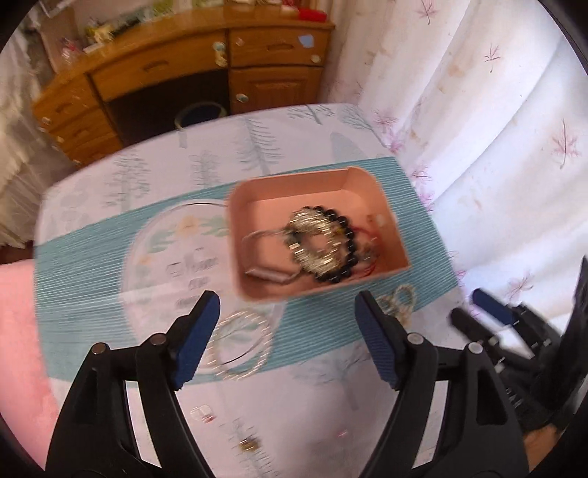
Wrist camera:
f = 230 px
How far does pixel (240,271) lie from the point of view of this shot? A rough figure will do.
20cm
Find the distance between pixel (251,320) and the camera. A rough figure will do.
22cm
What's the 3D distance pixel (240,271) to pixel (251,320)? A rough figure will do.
6cm
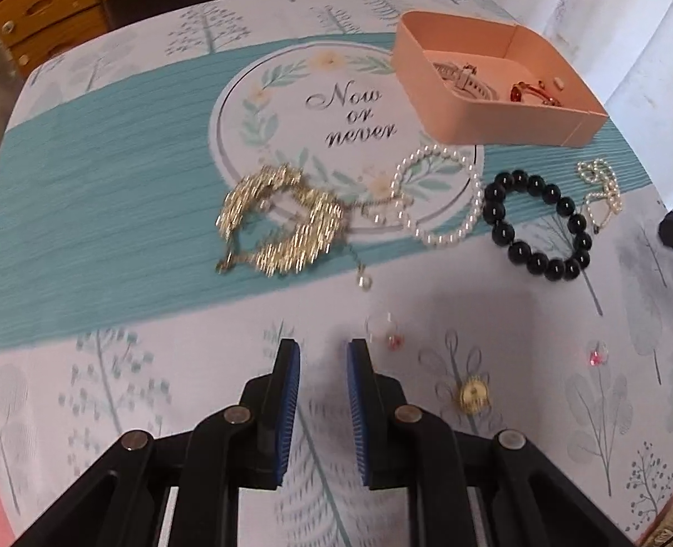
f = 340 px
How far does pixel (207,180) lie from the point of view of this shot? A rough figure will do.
20cm
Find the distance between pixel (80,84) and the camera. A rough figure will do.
23cm
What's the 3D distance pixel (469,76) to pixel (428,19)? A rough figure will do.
7cm
